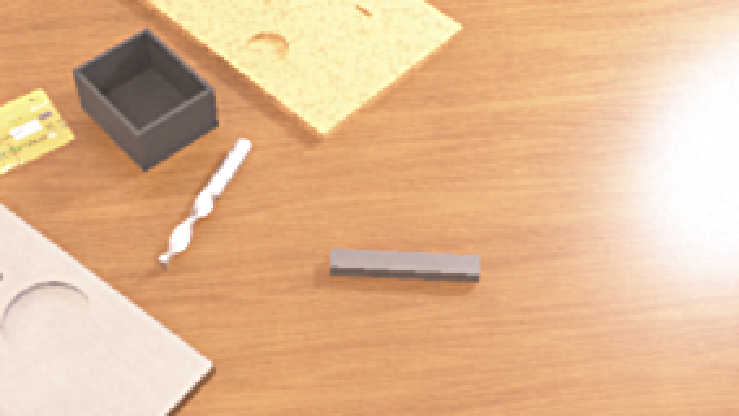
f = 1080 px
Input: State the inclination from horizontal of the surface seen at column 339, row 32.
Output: 0°.
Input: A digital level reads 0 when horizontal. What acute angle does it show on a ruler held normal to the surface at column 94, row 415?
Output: 90°.
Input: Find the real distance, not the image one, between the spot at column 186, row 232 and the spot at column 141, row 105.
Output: 11.5 cm.
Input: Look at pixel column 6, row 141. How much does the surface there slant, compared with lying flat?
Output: 0°.
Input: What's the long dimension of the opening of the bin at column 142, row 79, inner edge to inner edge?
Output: 6.8 cm.
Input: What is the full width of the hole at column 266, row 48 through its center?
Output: 3.2 cm.
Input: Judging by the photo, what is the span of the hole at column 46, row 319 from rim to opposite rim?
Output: 5.3 cm.
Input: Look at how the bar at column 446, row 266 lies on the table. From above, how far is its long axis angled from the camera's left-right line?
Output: 1°.
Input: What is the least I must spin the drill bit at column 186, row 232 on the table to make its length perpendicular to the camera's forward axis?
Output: 66°.
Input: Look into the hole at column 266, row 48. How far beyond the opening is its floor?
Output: 0.6 cm.
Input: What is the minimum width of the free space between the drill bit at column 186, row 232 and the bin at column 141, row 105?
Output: 2.3 cm.
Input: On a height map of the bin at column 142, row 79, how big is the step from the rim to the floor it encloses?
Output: 3.4 cm.
